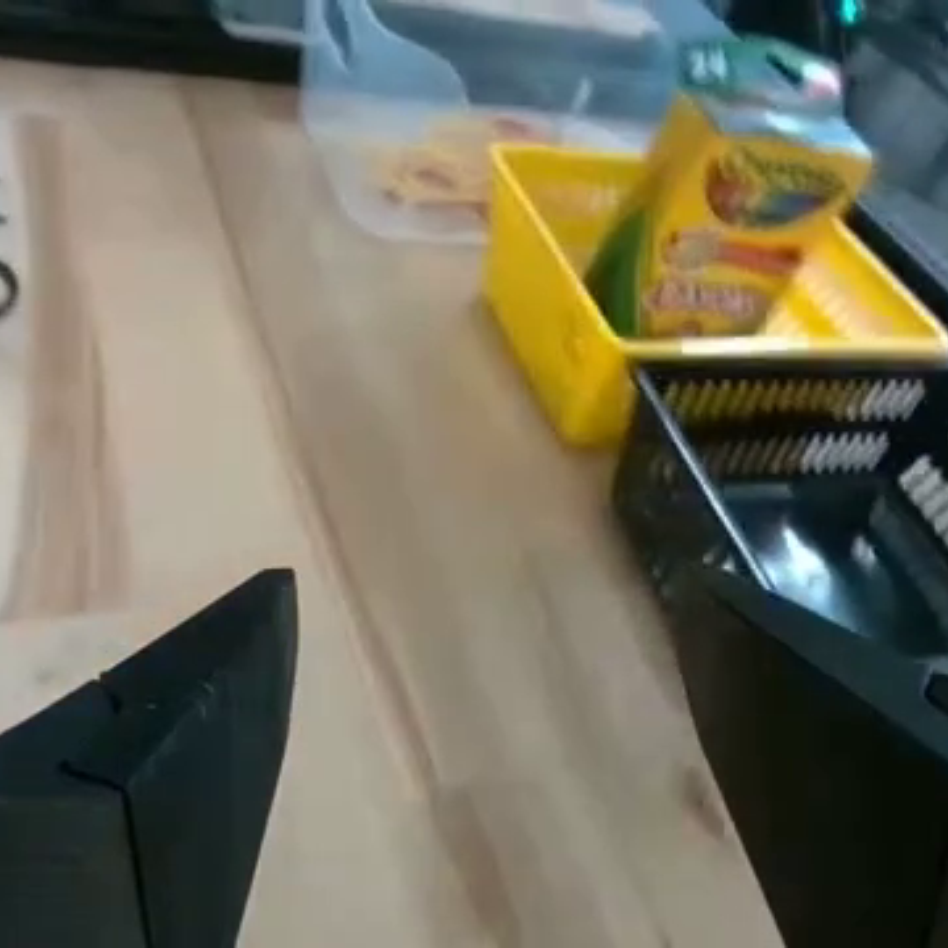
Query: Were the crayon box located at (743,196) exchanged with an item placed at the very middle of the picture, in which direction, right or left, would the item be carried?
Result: right
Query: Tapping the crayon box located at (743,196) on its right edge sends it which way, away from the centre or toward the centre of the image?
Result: toward the centre
